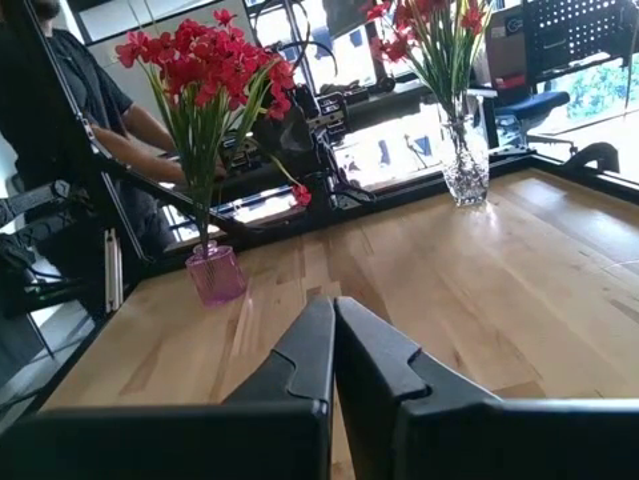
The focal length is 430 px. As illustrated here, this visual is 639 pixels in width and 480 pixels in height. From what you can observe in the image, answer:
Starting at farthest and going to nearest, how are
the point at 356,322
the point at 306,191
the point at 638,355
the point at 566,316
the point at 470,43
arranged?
1. the point at 306,191
2. the point at 470,43
3. the point at 566,316
4. the point at 638,355
5. the point at 356,322

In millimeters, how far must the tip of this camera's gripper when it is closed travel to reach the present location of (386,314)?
359

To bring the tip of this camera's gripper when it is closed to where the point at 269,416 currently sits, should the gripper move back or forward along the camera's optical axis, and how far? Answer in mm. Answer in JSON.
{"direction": "back", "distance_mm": 74}

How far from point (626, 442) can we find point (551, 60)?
256.7 centimetres

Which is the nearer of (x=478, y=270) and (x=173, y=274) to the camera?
(x=478, y=270)

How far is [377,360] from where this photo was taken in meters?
0.072

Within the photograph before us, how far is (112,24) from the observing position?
3205 millimetres

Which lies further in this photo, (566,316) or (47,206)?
(47,206)

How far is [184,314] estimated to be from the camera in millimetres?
599

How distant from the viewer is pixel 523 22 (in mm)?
2125

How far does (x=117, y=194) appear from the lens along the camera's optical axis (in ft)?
2.429

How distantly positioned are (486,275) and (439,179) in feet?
1.097

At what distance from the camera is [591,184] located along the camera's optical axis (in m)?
0.605

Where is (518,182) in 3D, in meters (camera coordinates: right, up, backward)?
(0.319, 0.093, -0.711)

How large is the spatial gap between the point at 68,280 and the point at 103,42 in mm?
2958

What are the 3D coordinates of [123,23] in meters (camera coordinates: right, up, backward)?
(-1.495, 1.644, -3.202)

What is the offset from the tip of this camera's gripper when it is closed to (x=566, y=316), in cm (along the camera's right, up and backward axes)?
(20.4, -4.6, -26.6)

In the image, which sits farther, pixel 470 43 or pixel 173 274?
pixel 173 274

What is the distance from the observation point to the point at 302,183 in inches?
29.41

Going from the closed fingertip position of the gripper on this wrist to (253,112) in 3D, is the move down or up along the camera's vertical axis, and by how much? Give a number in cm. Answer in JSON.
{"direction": "up", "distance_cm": 18.0}

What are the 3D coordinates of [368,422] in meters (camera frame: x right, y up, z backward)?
(0.008, -0.032, -0.076)

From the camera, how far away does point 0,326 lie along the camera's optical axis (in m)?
2.442

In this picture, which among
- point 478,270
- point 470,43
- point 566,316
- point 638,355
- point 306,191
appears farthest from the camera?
point 306,191

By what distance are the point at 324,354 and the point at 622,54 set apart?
2.716 m

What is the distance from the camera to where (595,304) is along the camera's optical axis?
14.97 inches

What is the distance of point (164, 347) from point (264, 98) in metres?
0.344

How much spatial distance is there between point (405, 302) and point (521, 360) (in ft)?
0.478
